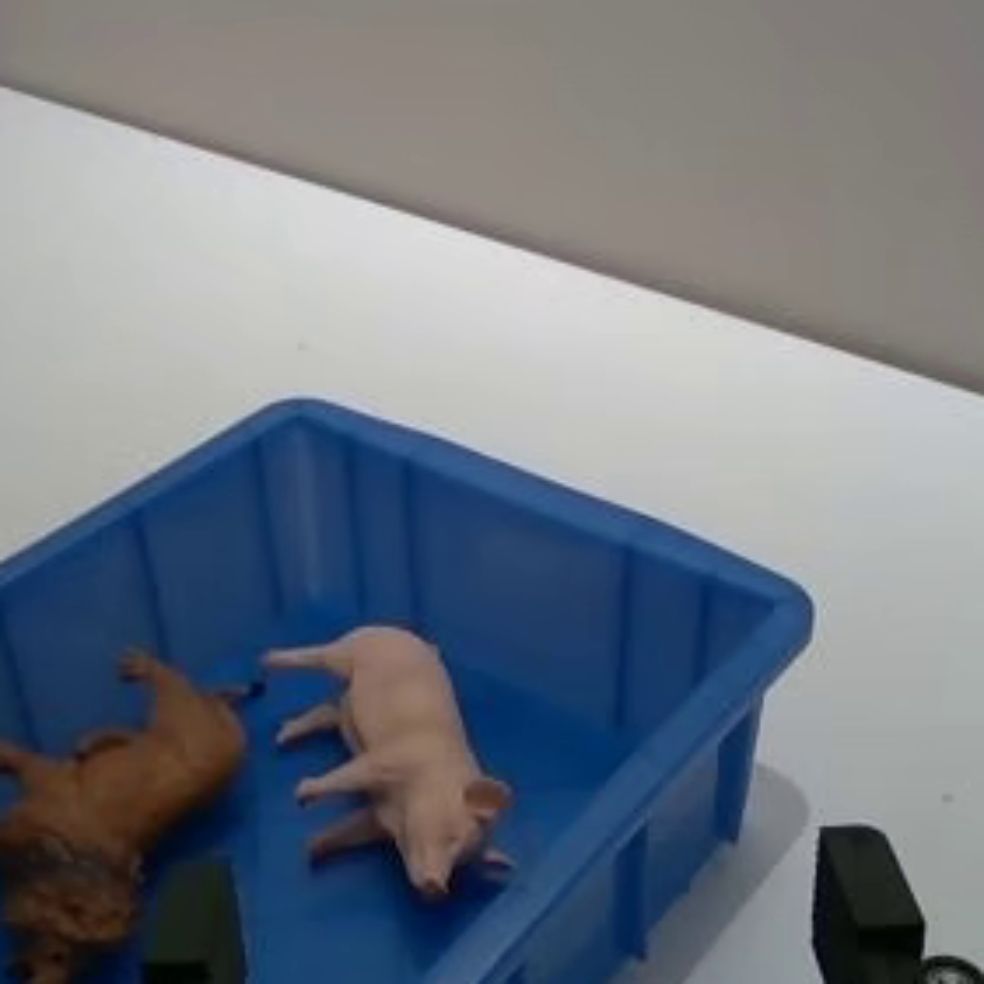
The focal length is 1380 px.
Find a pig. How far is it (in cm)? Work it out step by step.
Location: (418, 775)
Endpoints: (298, 790), (467, 743)
Size in the image = sqrt((467 - 298)^2 + (790 - 743)^2) = 175 px
True size: about 4.4 cm
Distance = focal length * true size / size in the image = 1380 * 4.4 / 175 = 34.7 cm
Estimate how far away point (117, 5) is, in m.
0.794
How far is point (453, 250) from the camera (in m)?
0.667
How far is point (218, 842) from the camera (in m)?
0.363
